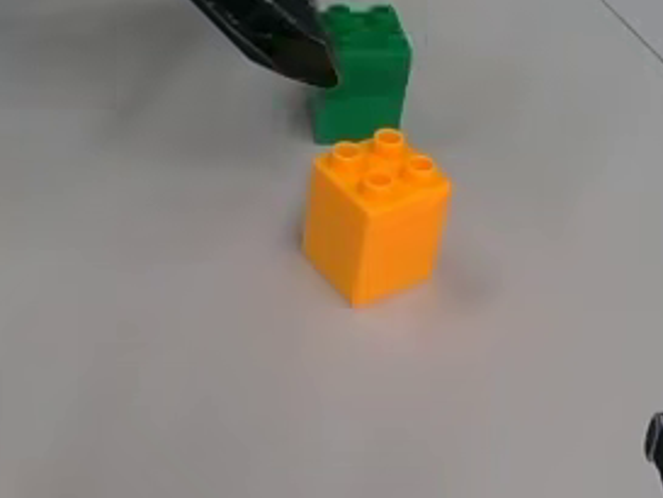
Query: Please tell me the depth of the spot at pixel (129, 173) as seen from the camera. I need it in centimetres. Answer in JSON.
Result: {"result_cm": 33.1}
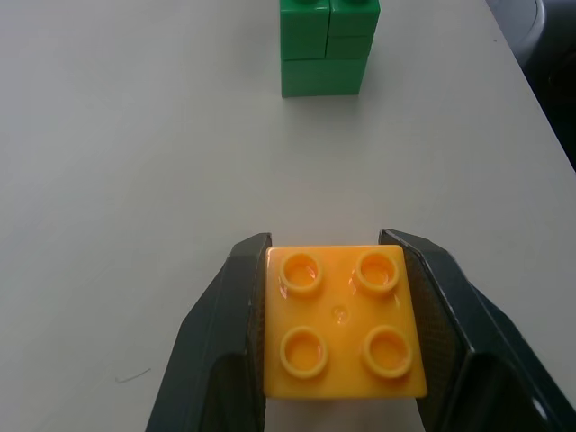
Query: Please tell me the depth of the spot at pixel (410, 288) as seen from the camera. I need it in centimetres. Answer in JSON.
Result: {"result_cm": 8.0}
